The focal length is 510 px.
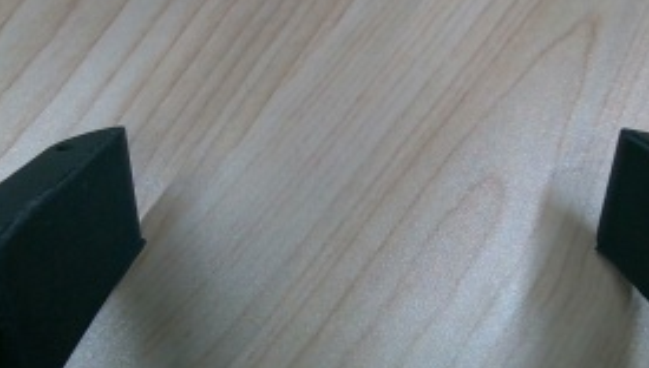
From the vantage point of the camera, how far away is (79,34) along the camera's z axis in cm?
11.7

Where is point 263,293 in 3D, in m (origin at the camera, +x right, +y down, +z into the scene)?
(-0.011, 0.020, 0.097)

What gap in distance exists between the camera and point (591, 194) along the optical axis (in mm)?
104

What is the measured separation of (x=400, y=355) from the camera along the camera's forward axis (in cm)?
9.3

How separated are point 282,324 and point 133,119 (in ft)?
0.17

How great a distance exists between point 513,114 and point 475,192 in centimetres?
2.1

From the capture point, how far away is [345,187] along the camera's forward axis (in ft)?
0.34

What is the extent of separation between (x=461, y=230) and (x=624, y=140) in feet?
0.11

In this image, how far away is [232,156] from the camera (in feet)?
0.35

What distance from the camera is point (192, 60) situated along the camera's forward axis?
11.4 centimetres

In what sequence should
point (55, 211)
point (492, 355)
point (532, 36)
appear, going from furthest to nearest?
point (532, 36) → point (492, 355) → point (55, 211)

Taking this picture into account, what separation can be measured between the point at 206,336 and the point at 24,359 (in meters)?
0.04

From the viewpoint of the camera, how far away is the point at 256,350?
9.3 centimetres

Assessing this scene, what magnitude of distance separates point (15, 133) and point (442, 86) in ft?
0.30

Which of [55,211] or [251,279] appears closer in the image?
[55,211]

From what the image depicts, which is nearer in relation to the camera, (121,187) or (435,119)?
(121,187)

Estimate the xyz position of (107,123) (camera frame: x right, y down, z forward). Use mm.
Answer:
(-46, -13, 109)

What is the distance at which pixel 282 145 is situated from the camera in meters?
0.11

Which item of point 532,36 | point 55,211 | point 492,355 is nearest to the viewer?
point 55,211

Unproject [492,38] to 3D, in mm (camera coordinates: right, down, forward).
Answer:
(39, -34, 117)

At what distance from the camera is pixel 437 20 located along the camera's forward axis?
4.67 inches
